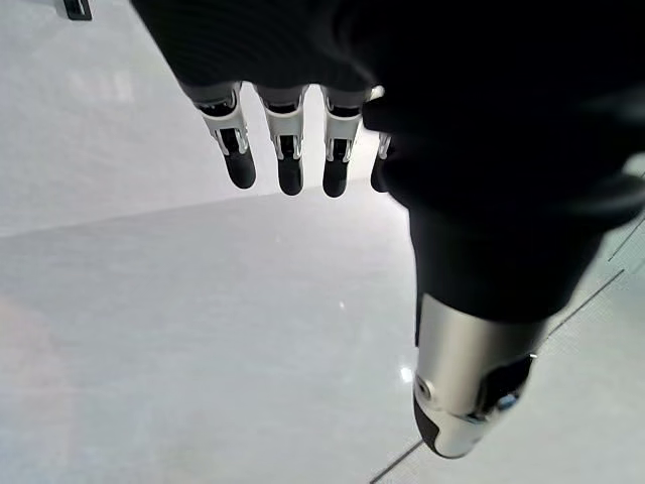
The spot at pixel (484,469) lies at roughly 621 mm from the camera.
Judging by eye, the spot at pixel (295,429) is 620 mm from the camera.
The distance from the camera to the spot at pixel (26,28) is 676 mm.
From the viewpoint of this photo, the spot at pixel (93,351) is 649 mm away.
Between the spot at pixel (442,240) and the spot at pixel (361,367), the object deeper in the scene is the spot at pixel (361,367).
Seen from the camera, the spot at pixel (469,462) lies at a depth of 627 mm.
As the crow flies, the spot at pixel (361,367) to the spot at pixel (442,240) is 733 mm.
The distance separating the spot at pixel (295,429) and the spot at pixel (484,469) is roughly 379 mm.
